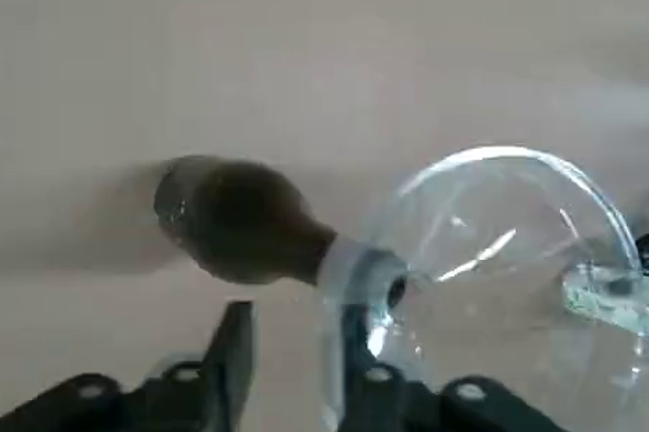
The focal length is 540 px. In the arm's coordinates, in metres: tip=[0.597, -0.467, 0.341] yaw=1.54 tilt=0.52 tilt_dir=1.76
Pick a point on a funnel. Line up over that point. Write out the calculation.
Funnel: at (494, 232)
Where the gripper would land: (300, 331)
Offset right in the image ≈ 0.140 m
Offset up in the image ≈ 0.009 m
Image right, in the arm's axes = (cos(yaw), sin(yaw)) = (cos(1.54), sin(1.54)) = (0.031, 1.000)
Image up, in the arm's axes = (-sin(yaw), cos(yaw)) = (-1.000, 0.031)
Move = offset right · image right + offset up · image up = 0.140 · (0.031, 1.000) + 0.009 · (-1.000, 0.031) = (-0.005, 0.140) m
New position = tip + move = (0.597, -0.467) + (-0.005, 0.140) = (0.592, -0.327) m
Distance to move = √((-0.005)² + 0.140²) = 0.140 m
Lined up to begin with (within 0.02 m)? 0.140 ≥ 0.02, so no
